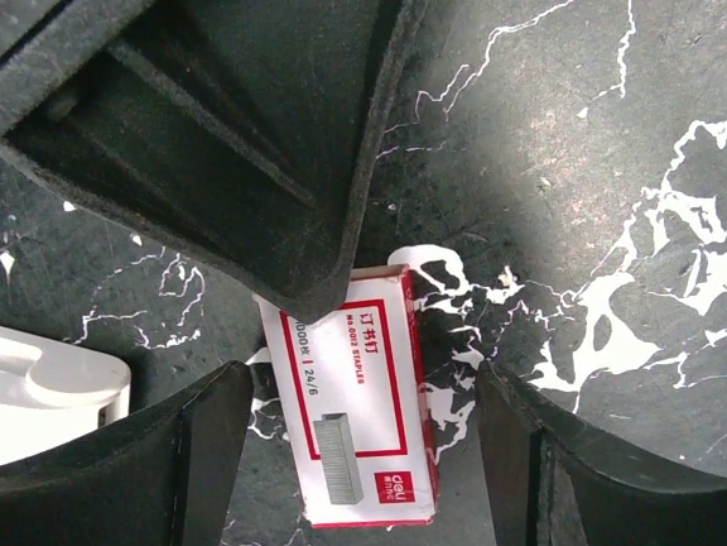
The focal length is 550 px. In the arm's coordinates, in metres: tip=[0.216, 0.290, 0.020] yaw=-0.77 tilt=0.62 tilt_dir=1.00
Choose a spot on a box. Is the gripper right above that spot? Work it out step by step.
Box: at (345, 359)
Going straight down, the gripper lands at: (359, 373)
Gap right in the image ≈ -0.003 m
Gap up in the image ≈ 0.006 m
Image right, in the arm's axes = (cos(yaw), sin(yaw)) = (cos(-0.77), sin(-0.77)) = (0.718, -0.696)
Image up, in the arm's axes = (-sin(yaw), cos(yaw)) = (0.696, 0.718)
Move = gap right × image right + gap up × image up = -0.003 × (0.718, -0.696) + 0.006 × (0.696, 0.718) = (0.002, 0.006) m
Target = tip + move = (0.216, 0.290) + (0.002, 0.006) = (0.218, 0.296) m
Distance to move = √(0.002² + 0.006²) = 0.006 m
Lined up (within 0.02 m)? 0.006 < 0.02, so yes
